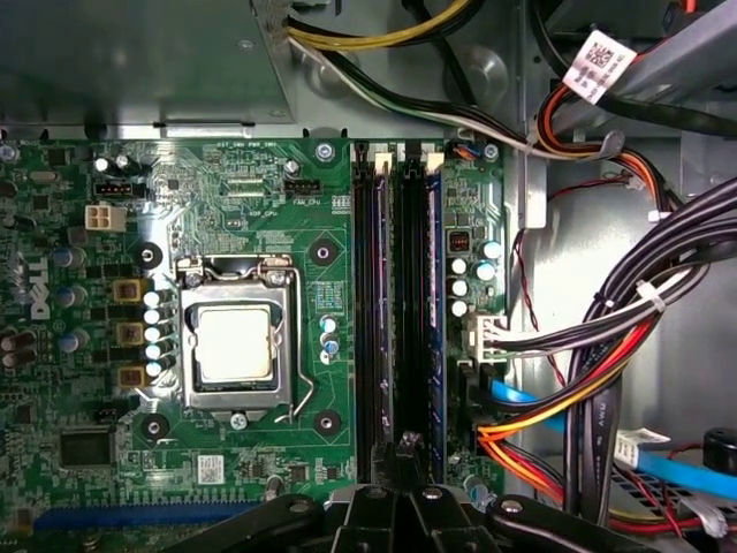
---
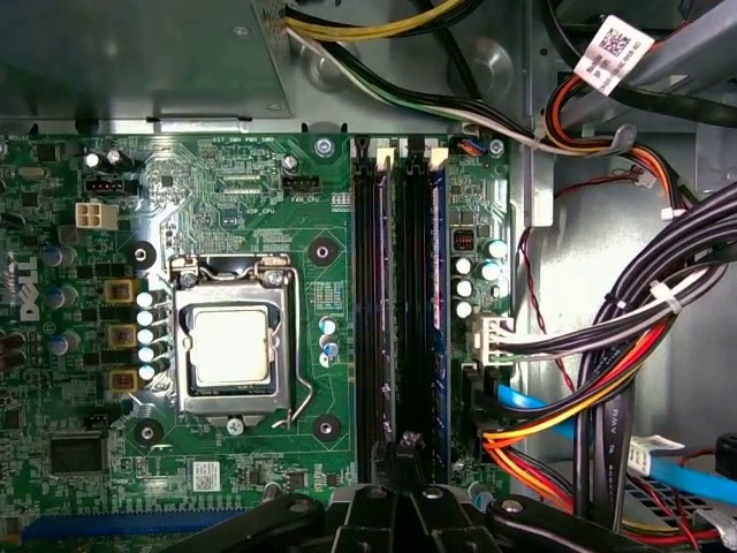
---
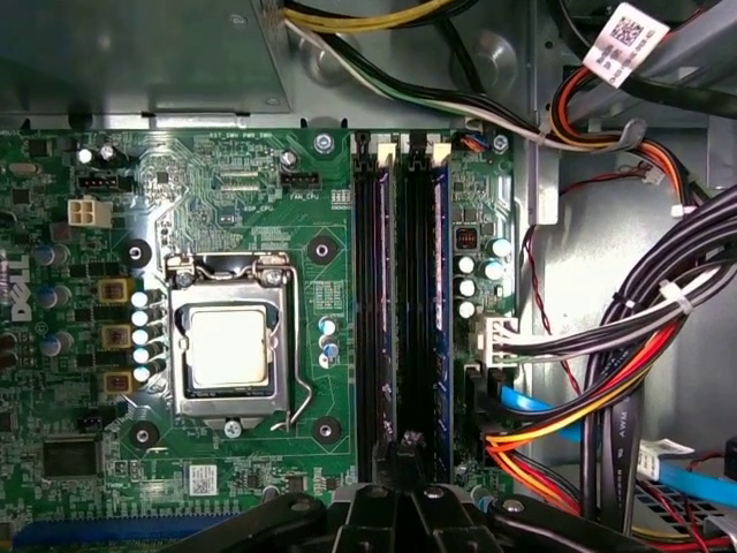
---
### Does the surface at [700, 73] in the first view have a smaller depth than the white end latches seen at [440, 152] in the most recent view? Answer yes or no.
yes

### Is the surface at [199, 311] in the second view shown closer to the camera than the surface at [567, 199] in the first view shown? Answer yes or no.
yes

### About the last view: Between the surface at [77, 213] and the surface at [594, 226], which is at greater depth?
surface at [594, 226]

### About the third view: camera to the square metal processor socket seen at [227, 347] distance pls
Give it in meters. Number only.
0.182

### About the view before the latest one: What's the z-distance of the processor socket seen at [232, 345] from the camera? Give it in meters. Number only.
0.187

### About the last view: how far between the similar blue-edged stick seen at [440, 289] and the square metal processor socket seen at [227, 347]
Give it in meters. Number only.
0.087

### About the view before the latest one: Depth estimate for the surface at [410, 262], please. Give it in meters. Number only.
0.187

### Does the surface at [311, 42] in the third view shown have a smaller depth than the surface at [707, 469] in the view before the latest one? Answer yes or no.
yes

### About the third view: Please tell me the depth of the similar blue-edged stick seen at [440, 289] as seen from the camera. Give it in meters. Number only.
0.172

